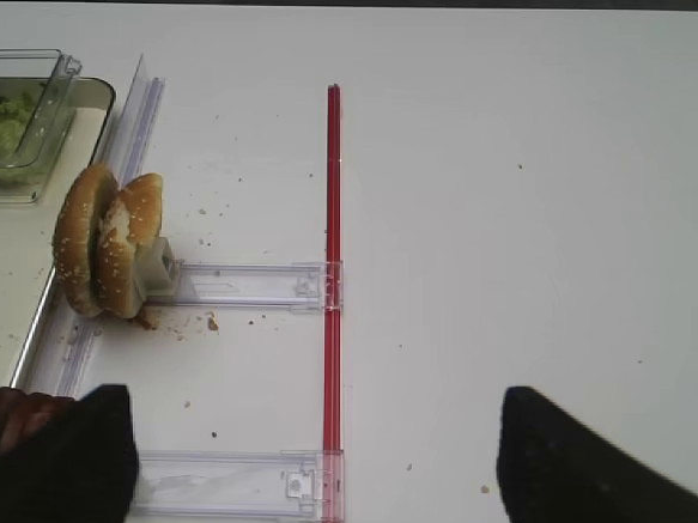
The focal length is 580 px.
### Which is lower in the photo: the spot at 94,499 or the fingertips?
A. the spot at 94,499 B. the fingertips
A

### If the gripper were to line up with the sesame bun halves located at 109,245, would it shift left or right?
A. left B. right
A

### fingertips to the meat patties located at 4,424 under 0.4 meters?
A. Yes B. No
A

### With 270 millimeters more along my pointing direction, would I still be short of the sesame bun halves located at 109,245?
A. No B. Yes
A

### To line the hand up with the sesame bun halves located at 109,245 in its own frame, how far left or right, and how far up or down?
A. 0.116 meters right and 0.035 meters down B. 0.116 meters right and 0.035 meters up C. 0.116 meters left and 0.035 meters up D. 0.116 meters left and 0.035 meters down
D

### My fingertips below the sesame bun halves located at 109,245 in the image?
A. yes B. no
A

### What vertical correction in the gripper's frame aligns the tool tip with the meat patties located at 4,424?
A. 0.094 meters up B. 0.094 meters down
B

